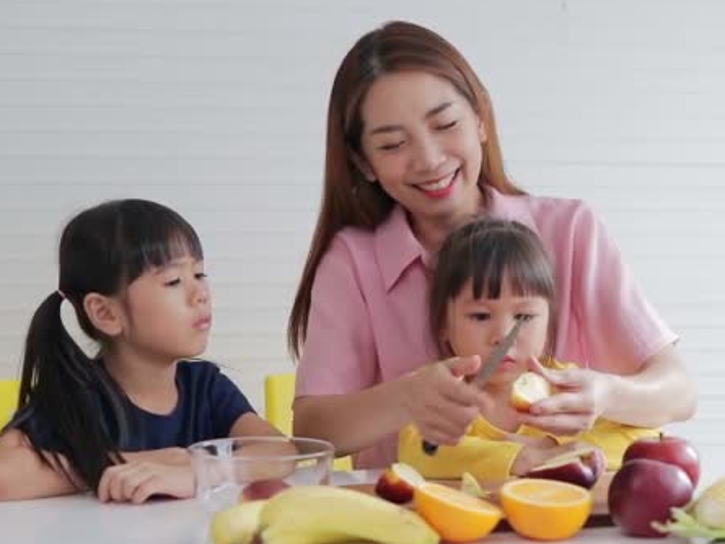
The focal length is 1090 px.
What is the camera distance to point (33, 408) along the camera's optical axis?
5.12 ft

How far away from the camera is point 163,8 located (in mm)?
2839

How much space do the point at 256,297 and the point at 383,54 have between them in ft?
4.21

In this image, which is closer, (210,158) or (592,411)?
(592,411)

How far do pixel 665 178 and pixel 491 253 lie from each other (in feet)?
5.59

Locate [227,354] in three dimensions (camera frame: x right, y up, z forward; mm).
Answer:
(-356, -217, 2878)

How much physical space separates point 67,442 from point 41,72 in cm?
157

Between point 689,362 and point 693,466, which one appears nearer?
point 693,466

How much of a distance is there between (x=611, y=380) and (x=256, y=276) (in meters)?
1.60

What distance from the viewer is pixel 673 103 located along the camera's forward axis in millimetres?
3103

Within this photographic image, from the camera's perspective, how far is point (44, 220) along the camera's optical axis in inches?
110

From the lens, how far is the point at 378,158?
1705 mm

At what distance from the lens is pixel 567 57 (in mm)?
3024

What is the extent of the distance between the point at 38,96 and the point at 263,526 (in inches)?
82.4

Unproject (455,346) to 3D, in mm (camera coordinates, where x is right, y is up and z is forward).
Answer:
(140, -112, 1635)

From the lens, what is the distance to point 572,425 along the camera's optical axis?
1.27 meters

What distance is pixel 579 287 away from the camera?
175 centimetres

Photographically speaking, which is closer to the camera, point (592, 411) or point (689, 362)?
point (592, 411)

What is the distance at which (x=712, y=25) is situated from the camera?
3.13 meters

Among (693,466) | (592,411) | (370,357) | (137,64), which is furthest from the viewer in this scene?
(137,64)

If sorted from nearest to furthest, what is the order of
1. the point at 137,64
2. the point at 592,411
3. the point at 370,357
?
the point at 592,411
the point at 370,357
the point at 137,64

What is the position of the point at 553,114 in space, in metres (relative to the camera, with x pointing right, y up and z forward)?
(0.53, 0.44, 3.02)

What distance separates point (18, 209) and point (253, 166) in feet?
1.97
